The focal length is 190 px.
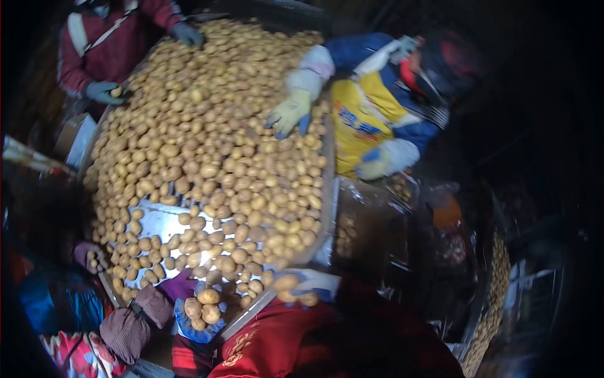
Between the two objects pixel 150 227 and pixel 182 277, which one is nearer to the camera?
pixel 182 277

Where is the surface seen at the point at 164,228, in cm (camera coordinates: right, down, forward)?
(-41.7, 11.6, 49.7)

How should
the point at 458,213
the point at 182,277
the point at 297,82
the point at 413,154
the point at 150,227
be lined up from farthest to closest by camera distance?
the point at 458,213, the point at 413,154, the point at 297,82, the point at 150,227, the point at 182,277

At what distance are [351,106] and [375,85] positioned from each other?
134 millimetres

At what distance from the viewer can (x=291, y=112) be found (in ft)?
1.938

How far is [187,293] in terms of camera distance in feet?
1.325

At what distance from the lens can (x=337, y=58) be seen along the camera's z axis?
56.4 centimetres

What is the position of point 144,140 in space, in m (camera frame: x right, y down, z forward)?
(-0.476, -0.158, 0.450)

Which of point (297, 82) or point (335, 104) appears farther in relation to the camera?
point (335, 104)

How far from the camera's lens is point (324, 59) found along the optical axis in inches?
22.61

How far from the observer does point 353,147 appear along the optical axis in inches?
30.60

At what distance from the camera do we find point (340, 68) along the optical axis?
0.594 m

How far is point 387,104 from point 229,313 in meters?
0.821

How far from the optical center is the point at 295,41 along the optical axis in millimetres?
825

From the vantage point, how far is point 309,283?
398mm

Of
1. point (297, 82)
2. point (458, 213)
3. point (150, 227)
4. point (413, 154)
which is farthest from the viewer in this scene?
point (458, 213)

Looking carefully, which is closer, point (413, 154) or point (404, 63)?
point (404, 63)

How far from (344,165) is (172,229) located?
805 millimetres

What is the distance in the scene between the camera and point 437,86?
0.984ft

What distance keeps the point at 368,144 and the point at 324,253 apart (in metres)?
0.463

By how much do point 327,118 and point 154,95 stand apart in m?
0.690

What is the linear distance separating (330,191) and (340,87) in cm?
41.5

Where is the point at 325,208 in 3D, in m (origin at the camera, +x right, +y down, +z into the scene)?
(0.092, 0.055, 0.636)
